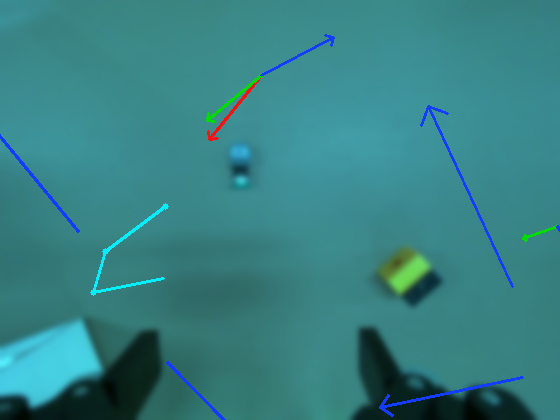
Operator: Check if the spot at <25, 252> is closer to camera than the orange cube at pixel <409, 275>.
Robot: No
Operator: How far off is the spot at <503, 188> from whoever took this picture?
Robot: 62.6 cm
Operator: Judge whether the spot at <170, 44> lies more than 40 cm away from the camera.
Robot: Yes
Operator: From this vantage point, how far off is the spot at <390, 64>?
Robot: 61.1 cm
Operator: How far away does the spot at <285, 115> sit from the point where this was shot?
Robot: 62.6 cm
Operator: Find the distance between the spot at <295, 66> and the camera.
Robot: 61.7 cm
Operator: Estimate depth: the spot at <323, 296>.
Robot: 65.7 cm
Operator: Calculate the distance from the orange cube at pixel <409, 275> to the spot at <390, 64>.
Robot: 37.8 cm
